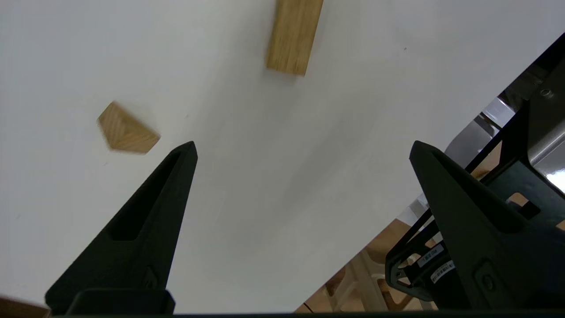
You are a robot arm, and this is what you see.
**Question:** Which is nearer to us in this shot, the triangular block at (127, 130) or the point at (548, 196)?
**Answer:** The triangular block at (127, 130).

**Question:** Is the point at (223, 50) out past 490 millimetres from the camera?
**Answer:** No.

**Question:** How far do you reckon the triangular block at (127, 130) is from the point at (242, 107)?
**Answer:** 95 millimetres.

**Question:** Verify: the point at (146, 136) has smaller depth from the camera than the point at (111, 28).
**Answer:** No.

**Question:** Work out how far the point at (242, 107) is from the camera's viewpoint.
**Answer:** 251 millimetres.

**Question:** depth from camera for the point at (348, 172)
**Answer:** 295 millimetres.

**Question:** Range to the point at (410, 54)?
**Answer:** 239 millimetres.

**Question:** What's the straight distance from the point at (146, 136) over to the point at (111, 28)?
**Answer:** 86 millimetres.

